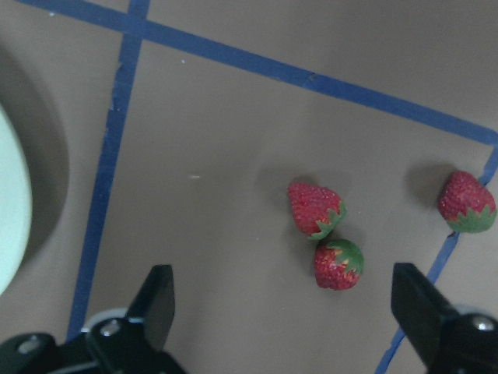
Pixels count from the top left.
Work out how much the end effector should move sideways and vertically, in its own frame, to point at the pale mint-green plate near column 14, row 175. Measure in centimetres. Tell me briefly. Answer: Move 13.6 centimeters left and 3.7 centimeters up.
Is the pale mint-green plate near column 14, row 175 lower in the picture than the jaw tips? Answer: No.
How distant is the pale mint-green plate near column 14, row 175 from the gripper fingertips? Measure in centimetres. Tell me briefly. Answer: Approximately 14.4 centimeters.
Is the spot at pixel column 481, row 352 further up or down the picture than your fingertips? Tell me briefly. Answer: In the picture, the spot at pixel column 481, row 352 appears further down.
